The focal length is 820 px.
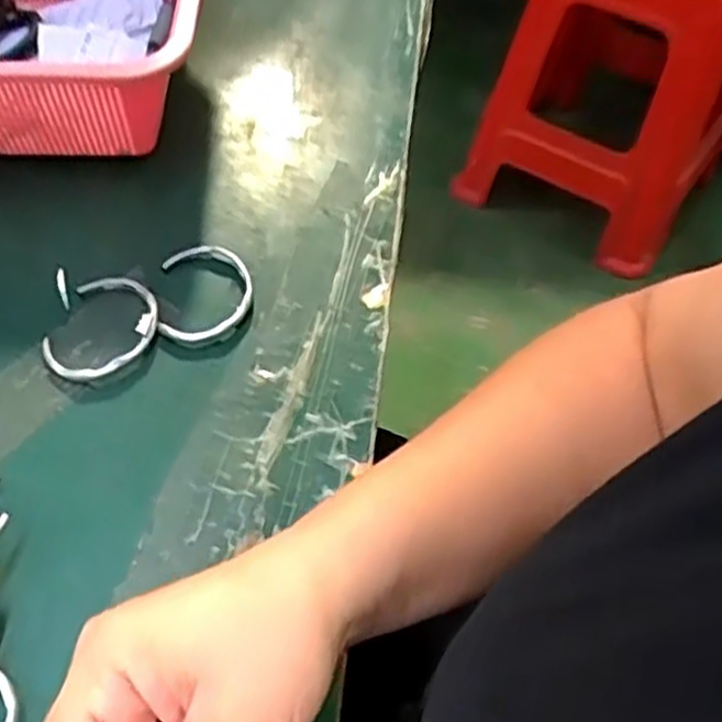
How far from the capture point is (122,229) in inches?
18.69

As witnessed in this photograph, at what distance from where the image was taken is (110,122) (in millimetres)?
476

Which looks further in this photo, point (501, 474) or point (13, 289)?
point (13, 289)

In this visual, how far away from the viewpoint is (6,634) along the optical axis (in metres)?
0.325

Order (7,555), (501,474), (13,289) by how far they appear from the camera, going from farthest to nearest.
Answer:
(13,289) → (7,555) → (501,474)

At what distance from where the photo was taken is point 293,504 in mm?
375

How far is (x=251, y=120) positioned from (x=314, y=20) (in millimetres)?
125

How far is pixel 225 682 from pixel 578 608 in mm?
97

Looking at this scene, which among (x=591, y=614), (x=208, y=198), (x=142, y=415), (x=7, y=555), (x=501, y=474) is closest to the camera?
(x=591, y=614)

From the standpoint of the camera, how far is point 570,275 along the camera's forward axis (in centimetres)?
145.2

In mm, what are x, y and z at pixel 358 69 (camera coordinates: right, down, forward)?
(-4, -190, 566)

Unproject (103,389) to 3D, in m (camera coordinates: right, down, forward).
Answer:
(-0.131, 0.014, 0.405)

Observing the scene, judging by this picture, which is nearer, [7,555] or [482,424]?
[482,424]

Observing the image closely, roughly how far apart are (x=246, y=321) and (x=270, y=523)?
0.390ft

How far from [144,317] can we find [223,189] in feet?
0.390

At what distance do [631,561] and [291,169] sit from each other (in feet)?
1.217

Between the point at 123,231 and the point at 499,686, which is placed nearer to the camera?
the point at 499,686

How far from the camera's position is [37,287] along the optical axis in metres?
0.443

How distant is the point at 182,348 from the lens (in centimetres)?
42.5

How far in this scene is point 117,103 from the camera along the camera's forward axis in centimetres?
46.2

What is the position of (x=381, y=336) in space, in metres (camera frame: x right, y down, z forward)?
(0.010, -0.012, 0.440)

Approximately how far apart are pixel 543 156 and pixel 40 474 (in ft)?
3.870

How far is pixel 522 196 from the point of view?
4.890ft
